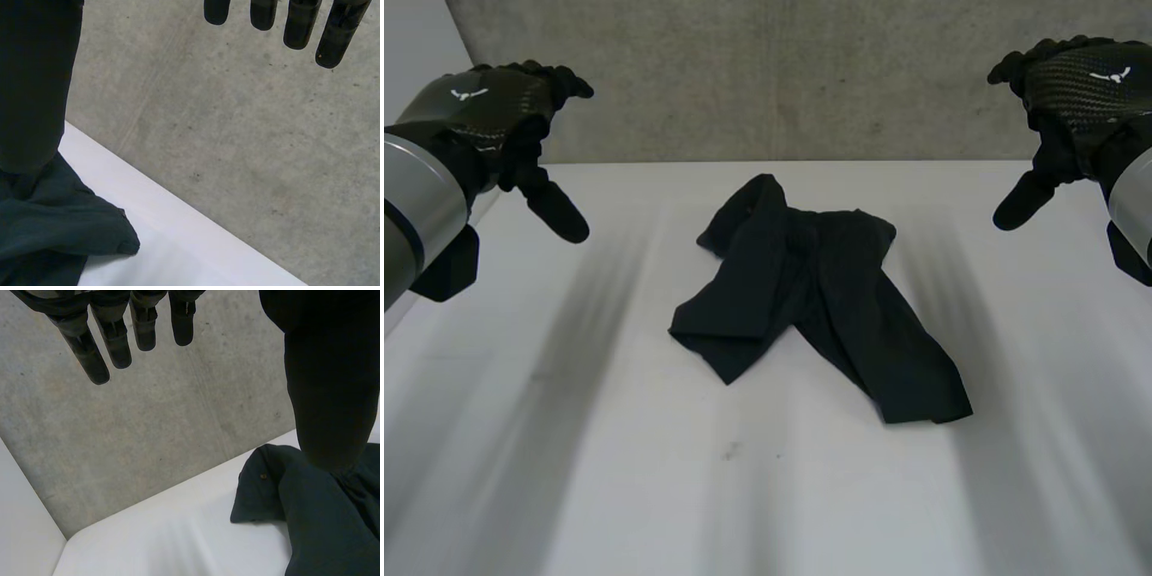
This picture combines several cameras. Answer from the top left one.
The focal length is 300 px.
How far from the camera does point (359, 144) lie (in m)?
0.62

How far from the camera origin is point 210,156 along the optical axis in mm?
722

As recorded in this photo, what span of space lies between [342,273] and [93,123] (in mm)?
718

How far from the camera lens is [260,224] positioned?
71.4 cm

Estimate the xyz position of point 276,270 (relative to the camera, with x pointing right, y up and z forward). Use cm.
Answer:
(20.4, -29.7, 69.2)

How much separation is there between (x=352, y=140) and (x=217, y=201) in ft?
1.12

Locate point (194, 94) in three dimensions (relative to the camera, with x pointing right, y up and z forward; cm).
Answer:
(1.2, 11.6, 70.6)

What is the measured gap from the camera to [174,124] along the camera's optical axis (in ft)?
2.40

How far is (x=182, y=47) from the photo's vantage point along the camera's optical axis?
2.278ft

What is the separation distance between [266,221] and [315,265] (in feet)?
0.50

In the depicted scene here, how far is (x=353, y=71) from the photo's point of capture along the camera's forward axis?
0.60 m

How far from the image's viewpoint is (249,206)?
2.345ft

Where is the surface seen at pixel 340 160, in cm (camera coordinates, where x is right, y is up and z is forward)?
(33.5, -3.9, 64.2)

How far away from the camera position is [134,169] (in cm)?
76.8

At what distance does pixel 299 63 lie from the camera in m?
0.63

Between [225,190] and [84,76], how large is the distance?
1.525 ft

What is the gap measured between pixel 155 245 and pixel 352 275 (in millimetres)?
476

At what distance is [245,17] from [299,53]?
145mm
